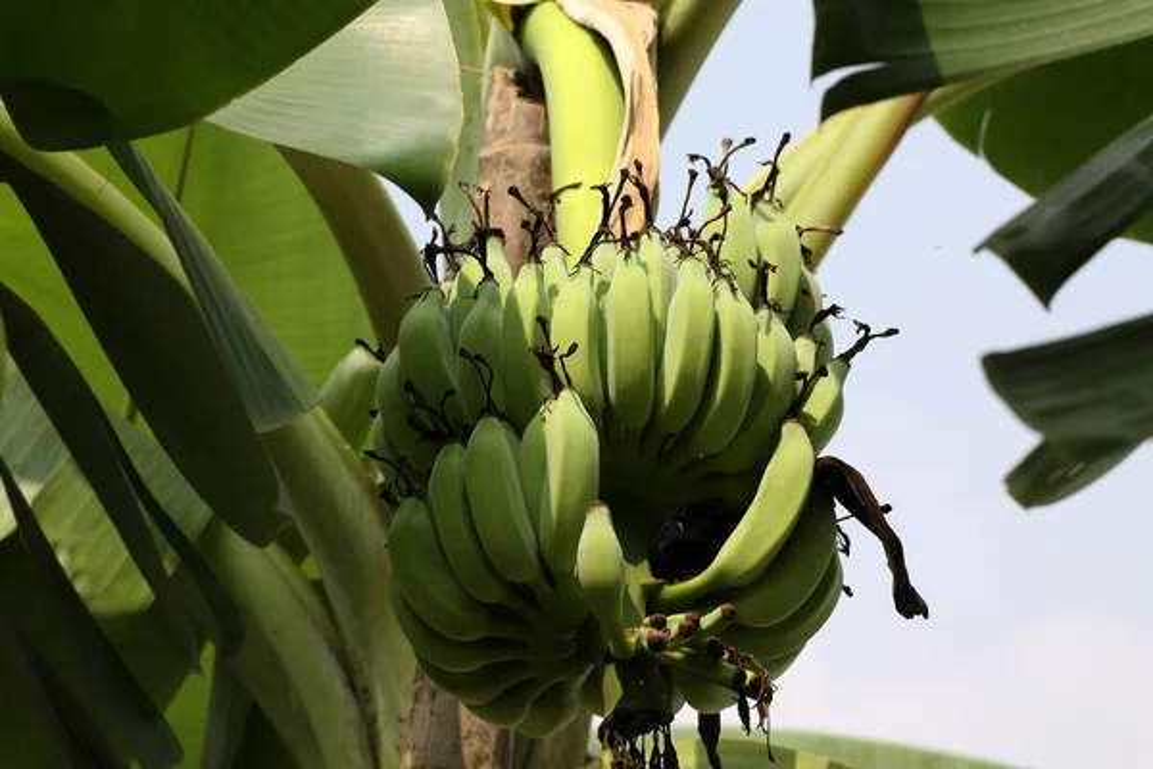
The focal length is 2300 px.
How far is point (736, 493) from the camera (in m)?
1.62
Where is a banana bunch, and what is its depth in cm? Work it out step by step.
Position in the image: (617, 470)
Endpoints: (519, 729), (727, 147)
Size in pixels = sqrt((727 - 519)**2 + (729 - 147)**2) = 618 px
Physical size ~ 42.6 cm
Depth = focal length * physical size / size in pixels = 2300 * 42.6 / 618 = 158.5 cm
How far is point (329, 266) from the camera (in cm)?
235.5
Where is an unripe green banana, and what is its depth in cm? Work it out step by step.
Position in the image: (754, 525)
Endpoints: (679, 610), (811, 445)
Size in pixels = sqrt((811 - 679)**2 + (610 - 445)**2) = 211 px
Physical size ~ 14.2 cm
Depth = focal length * physical size / size in pixels = 2300 * 14.2 / 211 = 154.8 cm
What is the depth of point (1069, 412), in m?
1.63
